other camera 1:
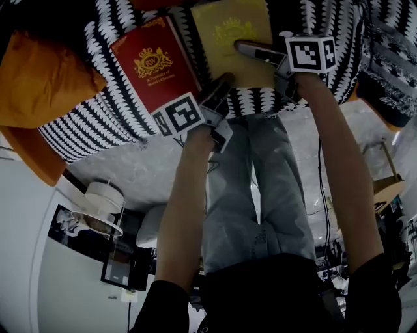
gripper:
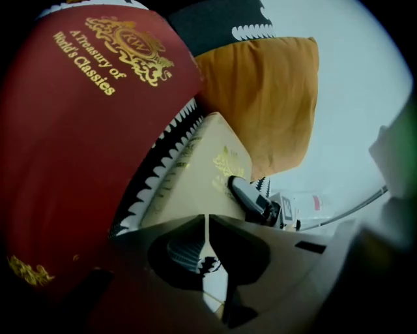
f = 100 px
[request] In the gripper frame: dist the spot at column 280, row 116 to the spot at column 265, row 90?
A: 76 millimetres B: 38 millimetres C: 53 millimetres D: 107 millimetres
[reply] A: 76 millimetres
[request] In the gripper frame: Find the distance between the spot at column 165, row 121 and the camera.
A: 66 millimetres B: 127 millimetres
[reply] A: 66 millimetres
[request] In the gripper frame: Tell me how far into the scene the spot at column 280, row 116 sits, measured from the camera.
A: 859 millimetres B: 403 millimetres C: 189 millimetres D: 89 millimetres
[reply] C: 189 millimetres
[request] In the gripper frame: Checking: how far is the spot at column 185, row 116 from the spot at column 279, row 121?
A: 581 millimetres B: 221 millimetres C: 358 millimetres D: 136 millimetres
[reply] B: 221 millimetres
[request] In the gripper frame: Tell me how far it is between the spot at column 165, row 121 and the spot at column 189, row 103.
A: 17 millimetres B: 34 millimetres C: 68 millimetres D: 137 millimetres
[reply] D: 137 millimetres
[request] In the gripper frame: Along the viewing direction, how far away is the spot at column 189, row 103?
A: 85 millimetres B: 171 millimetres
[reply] B: 171 millimetres
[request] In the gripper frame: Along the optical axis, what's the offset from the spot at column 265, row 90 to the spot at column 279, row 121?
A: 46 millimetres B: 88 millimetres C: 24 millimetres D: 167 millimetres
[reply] A: 46 millimetres
